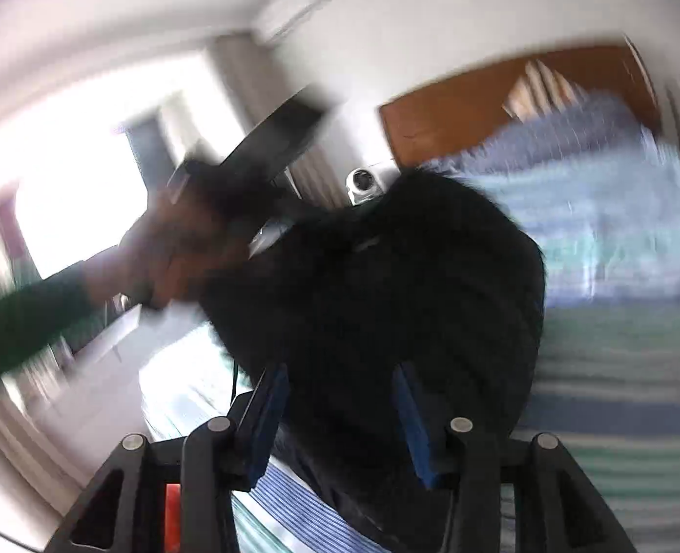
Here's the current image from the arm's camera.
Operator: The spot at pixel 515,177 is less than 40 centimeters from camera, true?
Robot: No
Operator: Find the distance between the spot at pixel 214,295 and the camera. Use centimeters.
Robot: Estimated at 20.5 centimeters.
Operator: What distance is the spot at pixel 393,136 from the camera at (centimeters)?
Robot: It's roughly 183.9 centimeters from the lens.
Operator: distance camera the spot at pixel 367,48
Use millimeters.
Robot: Close to 1624 millimeters.
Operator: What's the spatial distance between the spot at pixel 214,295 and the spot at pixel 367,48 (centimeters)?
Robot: I'd say 215.0 centimeters.
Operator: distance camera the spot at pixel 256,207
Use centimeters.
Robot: It's 19.1 centimeters away.
